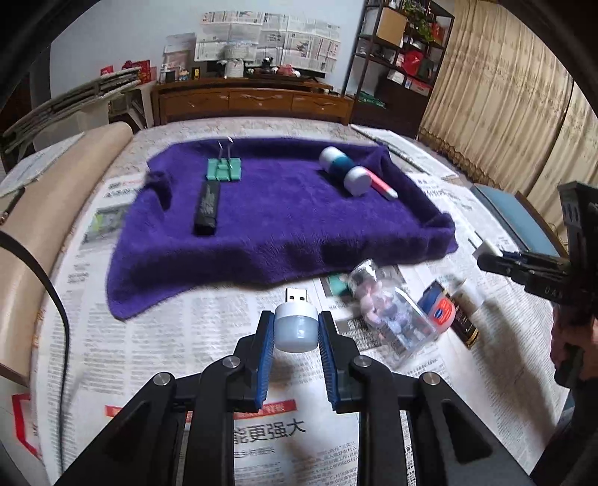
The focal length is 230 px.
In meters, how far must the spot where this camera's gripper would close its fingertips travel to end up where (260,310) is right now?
0.043

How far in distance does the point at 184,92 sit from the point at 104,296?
6.553 ft

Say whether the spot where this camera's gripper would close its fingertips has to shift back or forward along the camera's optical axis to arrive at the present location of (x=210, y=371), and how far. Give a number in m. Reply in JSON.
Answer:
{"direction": "back", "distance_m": 0.063}

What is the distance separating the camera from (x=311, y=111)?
180.7 cm

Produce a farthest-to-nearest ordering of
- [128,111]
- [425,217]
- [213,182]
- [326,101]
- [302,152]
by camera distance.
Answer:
[326,101] > [128,111] > [302,152] > [425,217] > [213,182]

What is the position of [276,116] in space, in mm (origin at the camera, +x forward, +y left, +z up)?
(1770, 173, 1293)

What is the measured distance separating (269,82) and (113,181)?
186.7 cm

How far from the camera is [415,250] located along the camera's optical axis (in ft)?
0.690

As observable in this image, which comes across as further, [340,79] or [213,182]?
[340,79]

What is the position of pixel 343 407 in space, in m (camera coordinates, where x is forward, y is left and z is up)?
(0.061, -0.015, -0.047)

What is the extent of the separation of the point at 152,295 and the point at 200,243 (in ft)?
0.188

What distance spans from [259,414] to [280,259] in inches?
4.27

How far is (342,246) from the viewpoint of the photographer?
0.179m

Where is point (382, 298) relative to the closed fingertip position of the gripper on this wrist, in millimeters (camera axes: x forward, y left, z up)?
(26, -63, 7)

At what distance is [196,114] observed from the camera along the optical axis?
5.059ft

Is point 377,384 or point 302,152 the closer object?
point 377,384

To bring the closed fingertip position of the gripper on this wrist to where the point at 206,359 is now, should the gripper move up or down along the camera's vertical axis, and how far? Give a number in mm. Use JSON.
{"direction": "down", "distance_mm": 31}

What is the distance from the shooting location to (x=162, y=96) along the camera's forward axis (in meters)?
1.296

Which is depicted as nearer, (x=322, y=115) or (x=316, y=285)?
(x=316, y=285)

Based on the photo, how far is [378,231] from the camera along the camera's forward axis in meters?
0.188

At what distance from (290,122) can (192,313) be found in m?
0.488

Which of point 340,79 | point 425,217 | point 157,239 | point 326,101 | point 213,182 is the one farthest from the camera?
point 340,79

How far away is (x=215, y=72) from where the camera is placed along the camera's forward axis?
4.533ft

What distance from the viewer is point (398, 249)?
20.2 centimetres

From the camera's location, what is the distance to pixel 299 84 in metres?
1.587

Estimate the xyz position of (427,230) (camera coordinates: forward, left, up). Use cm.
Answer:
(20.9, -13.6, 3.0)

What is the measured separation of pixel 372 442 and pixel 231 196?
24.7 cm
